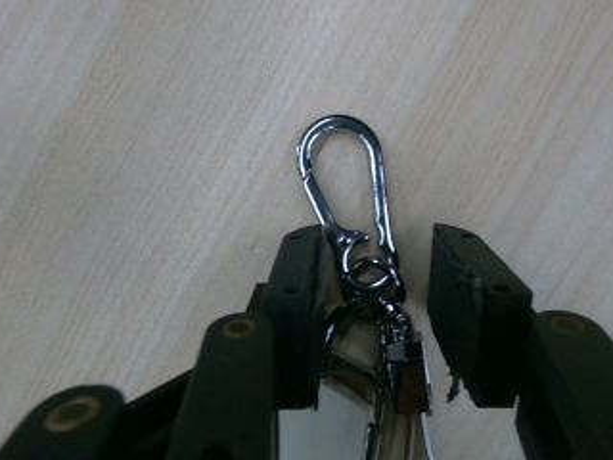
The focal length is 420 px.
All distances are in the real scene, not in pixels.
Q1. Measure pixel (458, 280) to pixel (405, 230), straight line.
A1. Approx. 0.034 meters

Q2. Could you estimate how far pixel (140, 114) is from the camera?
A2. Approx. 0.114 meters

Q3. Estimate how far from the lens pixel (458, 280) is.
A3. Approx. 0.075 meters

